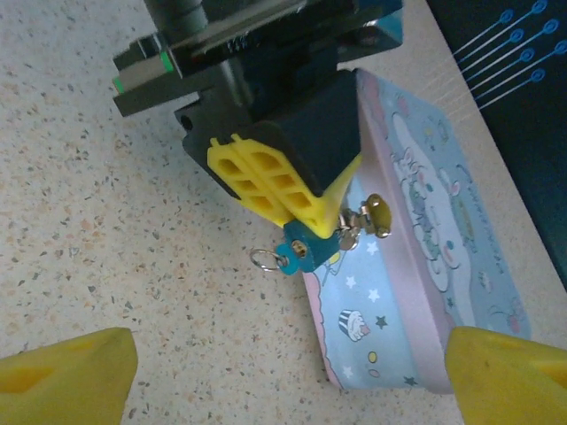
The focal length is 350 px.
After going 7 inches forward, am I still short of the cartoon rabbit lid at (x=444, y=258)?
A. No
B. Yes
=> A
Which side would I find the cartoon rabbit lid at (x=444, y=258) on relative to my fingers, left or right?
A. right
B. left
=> A
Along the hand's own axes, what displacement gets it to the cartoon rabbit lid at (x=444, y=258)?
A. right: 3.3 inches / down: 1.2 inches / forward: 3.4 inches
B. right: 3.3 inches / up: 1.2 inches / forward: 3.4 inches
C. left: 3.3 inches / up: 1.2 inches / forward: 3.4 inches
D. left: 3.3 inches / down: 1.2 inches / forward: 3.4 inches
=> A
